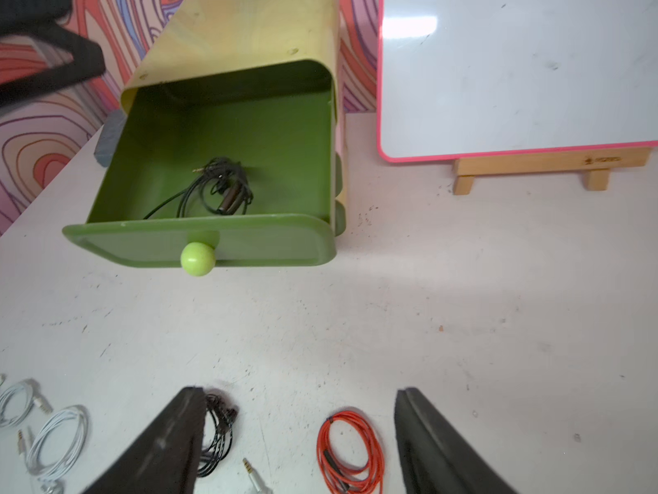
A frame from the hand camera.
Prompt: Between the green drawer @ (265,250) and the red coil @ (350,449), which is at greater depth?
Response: the red coil

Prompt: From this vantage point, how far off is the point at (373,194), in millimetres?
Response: about 435 millimetres

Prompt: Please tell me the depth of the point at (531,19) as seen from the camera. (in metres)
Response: about 0.320 metres

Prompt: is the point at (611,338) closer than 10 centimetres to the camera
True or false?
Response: false

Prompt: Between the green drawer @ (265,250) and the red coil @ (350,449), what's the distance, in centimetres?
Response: about 20.4 centimetres

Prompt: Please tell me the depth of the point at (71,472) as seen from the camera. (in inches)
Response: about 10.8 inches

